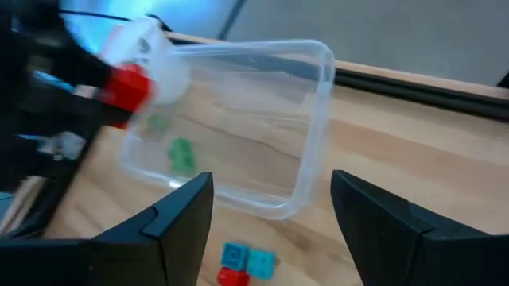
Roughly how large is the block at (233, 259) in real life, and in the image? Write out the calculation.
Real size ≈ 3.5 cm
Edges: (232, 268), (237, 243)
Size in the image = sqrt((237 - 232)^2 + (268 - 243)^2) = 25 px
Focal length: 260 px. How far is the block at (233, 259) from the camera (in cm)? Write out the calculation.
Depth = focal length * real size / size in the image = 260 * 3.5 / 25 = 36.4 cm
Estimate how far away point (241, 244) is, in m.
0.391
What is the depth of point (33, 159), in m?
0.539
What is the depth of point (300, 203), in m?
0.374
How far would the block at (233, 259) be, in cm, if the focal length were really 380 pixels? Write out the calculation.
Depth = focal length * real size / size in the image = 380 * 3.5 / 25 = 53.2 cm
